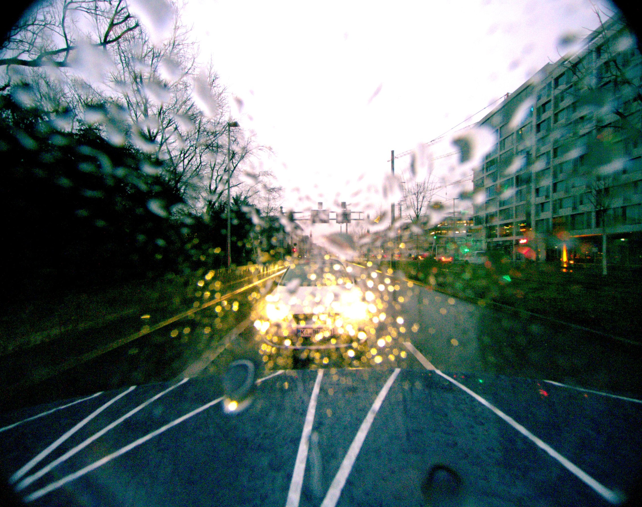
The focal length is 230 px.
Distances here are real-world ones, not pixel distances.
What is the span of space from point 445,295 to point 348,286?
4310 millimetres

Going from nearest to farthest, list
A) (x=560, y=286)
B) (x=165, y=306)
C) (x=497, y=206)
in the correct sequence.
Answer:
(x=165, y=306) < (x=560, y=286) < (x=497, y=206)

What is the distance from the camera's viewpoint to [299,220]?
28.6m

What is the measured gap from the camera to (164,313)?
6.35 metres

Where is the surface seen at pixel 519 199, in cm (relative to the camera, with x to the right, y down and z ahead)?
(3996, -1140, 4572)

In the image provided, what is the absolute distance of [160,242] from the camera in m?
7.95

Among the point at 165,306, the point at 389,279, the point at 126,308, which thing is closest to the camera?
the point at 126,308

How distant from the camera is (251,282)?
12621 mm

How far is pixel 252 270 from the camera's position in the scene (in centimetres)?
1462

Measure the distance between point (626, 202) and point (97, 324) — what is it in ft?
161

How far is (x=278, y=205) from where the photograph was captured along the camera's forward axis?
31.6 metres

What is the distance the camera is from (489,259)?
25.8m

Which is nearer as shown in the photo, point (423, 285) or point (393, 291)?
point (393, 291)

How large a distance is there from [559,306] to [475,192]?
214 feet

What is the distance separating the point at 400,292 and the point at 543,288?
562 cm

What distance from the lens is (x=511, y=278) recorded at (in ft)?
39.7

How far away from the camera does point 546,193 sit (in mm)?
38104

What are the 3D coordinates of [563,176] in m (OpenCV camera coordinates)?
(37.82, -12.46, 35.33)

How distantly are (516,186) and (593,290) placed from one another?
50432 mm

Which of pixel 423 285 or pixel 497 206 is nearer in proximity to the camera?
pixel 423 285

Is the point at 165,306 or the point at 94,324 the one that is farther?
the point at 165,306

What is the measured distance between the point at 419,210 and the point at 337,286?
1062 cm

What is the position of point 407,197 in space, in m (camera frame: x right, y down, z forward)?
(5.15, -3.52, 13.63)
